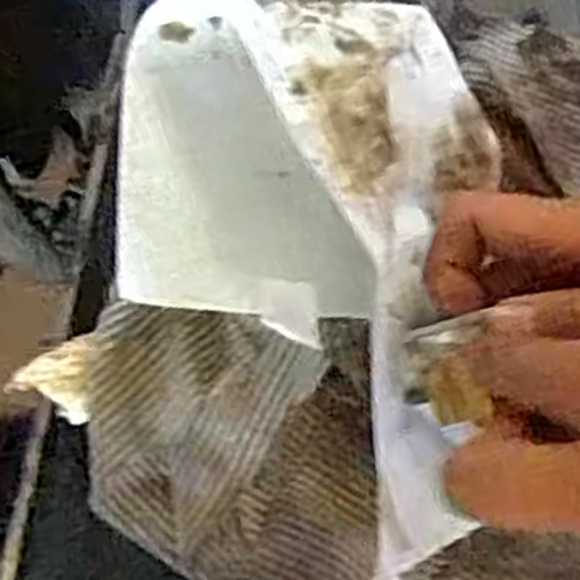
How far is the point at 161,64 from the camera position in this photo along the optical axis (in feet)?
1.211

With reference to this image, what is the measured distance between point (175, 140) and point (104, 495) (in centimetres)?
12.3

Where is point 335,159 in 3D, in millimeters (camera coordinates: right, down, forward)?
(15, -43, 351)

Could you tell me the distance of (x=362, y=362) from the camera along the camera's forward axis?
14.28 inches

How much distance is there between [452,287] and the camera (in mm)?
361

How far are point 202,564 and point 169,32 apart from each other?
0.184 meters

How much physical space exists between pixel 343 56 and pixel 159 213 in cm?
8.6

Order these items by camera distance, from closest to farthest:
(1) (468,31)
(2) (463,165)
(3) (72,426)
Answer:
(3) (72,426)
(2) (463,165)
(1) (468,31)

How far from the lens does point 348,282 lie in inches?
14.69

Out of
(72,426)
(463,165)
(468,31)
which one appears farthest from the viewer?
(468,31)

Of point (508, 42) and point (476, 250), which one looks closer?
point (476, 250)

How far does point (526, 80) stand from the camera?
0.457 metres

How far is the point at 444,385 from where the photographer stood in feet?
1.175

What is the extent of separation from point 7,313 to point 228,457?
90.1 cm

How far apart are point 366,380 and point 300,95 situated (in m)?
0.099

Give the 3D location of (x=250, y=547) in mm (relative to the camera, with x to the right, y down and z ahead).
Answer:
(-13, 87, 364)

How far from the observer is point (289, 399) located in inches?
14.13

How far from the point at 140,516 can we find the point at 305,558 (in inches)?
2.32

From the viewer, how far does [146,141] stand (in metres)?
0.362

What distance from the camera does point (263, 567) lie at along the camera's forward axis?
0.366 m

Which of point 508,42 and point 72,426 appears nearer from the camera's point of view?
point 72,426

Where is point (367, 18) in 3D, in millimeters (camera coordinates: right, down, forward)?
(29, -100, 387)

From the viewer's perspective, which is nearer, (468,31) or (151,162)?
(151,162)
